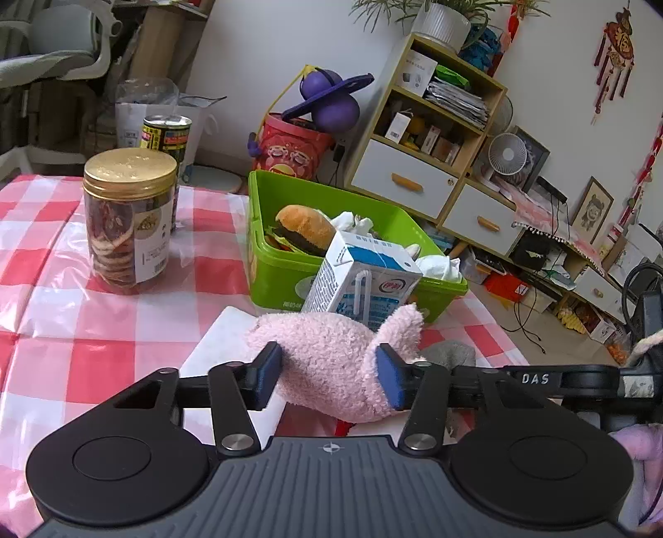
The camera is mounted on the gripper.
- Estimate the camera's range to the fluffy pink plush toy at <332, 356>. No need to be exact. Tell me briefly.
- The depth is 13 cm.
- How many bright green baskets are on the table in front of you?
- There is one bright green basket on the table.
- How long would a straight line from the point at <199, 491> to the point at <285, 22> be? No need to be exact. Tell me briefly.
- Just about 138 cm.
- What is the distance between the camera and the spot at <305, 226>? No need to be exact. Tell me briefly.
- Its depth is about 29 cm.
- Relative to the camera, is the printed tin can at <166, 137> nearer than the red-and-white checked tablecloth at <104, 344>? (yes/no)
- No
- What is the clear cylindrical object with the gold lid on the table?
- It is a jar with brown contents and a white label.
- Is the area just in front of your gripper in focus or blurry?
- Mostly in focus
